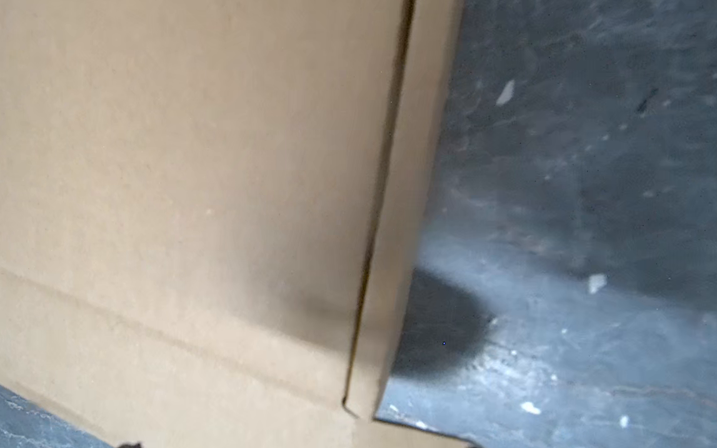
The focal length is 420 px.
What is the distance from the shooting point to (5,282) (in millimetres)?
147

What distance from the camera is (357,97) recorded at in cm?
10.0

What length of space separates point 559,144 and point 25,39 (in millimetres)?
168

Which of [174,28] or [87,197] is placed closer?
[174,28]

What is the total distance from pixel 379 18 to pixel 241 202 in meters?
0.055

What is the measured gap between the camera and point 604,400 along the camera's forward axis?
0.149 meters

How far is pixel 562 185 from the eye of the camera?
138 mm

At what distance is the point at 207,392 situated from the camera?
132 millimetres

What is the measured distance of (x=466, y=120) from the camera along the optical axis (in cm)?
14.1

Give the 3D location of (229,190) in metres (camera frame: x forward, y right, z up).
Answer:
(0.113, -0.036, 0.009)

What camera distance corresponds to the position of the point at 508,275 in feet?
0.486

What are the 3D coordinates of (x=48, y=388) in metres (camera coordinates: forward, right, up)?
(0.153, -0.124, -0.062)

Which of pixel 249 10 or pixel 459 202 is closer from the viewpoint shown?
pixel 249 10

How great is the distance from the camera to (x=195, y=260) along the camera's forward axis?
121 mm

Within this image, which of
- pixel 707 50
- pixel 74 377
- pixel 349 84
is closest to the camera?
pixel 349 84

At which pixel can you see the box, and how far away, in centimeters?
(115, 76), 11.3 centimeters

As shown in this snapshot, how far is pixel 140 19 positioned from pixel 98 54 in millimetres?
18

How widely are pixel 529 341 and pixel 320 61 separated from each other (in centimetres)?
11.2
